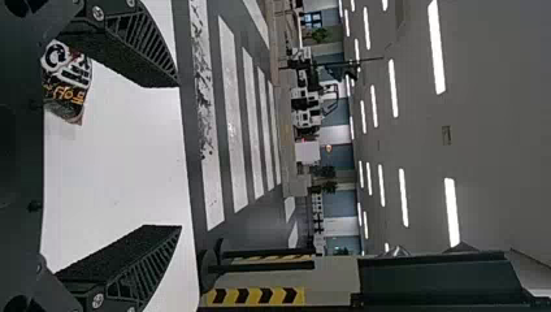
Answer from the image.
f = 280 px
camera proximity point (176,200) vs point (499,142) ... Point (176,200).
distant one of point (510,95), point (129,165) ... Point (510,95).
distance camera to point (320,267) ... 2.64 meters.
